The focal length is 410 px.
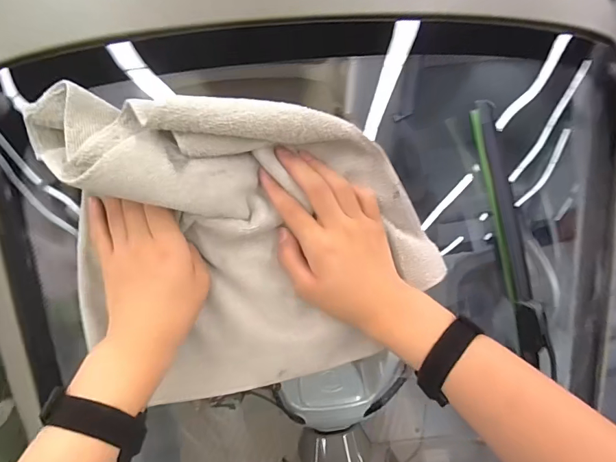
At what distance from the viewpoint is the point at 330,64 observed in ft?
5.422

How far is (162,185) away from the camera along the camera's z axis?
0.309 metres

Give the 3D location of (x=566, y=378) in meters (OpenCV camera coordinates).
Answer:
(0.396, 0.227, 0.627)

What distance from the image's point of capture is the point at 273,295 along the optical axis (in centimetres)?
38.6

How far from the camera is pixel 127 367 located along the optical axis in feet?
1.029

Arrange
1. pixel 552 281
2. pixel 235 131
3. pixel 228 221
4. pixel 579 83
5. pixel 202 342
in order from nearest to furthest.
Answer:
pixel 235 131 < pixel 228 221 < pixel 202 342 < pixel 579 83 < pixel 552 281

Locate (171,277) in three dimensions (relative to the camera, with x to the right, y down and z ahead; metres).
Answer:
(-0.111, 0.038, 0.333)

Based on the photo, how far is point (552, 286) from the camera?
645mm

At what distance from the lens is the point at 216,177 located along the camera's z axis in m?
0.340

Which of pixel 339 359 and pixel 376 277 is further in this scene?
pixel 339 359

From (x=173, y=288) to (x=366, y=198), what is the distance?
0.608ft

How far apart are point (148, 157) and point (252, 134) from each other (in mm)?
82

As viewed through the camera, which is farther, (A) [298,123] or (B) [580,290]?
(B) [580,290]

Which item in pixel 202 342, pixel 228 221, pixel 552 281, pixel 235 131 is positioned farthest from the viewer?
pixel 552 281

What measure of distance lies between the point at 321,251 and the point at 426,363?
5.03 inches

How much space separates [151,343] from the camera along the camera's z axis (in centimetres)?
32.3

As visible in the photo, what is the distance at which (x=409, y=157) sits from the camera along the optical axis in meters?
1.794

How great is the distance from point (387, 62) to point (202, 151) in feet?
1.763

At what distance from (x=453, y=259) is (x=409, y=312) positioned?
521 millimetres

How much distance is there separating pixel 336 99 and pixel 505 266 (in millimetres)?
1401

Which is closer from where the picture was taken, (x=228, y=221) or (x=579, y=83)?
(x=228, y=221)

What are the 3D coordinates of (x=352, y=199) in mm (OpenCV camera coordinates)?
(40, -29, 368)

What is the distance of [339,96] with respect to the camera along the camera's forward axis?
5.623 feet
